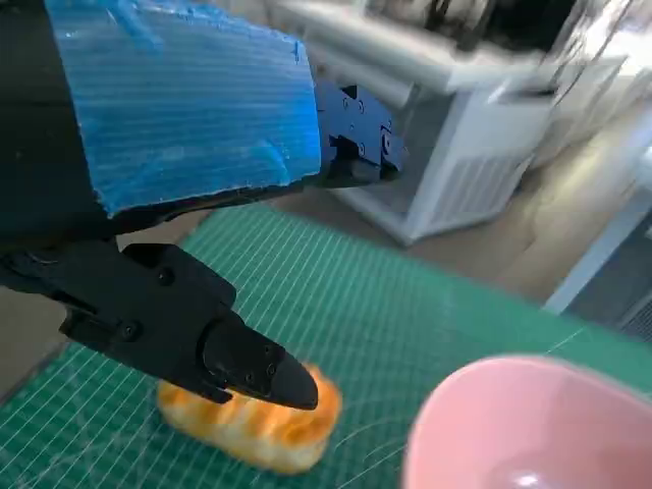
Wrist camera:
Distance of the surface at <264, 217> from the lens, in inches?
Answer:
Roughly 17.0 in.
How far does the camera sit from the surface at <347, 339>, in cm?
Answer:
32.5 cm from the camera.
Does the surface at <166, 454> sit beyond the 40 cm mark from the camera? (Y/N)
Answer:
N
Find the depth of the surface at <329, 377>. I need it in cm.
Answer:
I'd say 29.5 cm.
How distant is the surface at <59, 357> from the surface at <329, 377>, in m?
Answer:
0.184 m or so.
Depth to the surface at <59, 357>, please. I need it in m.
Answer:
I'd say 0.262 m.
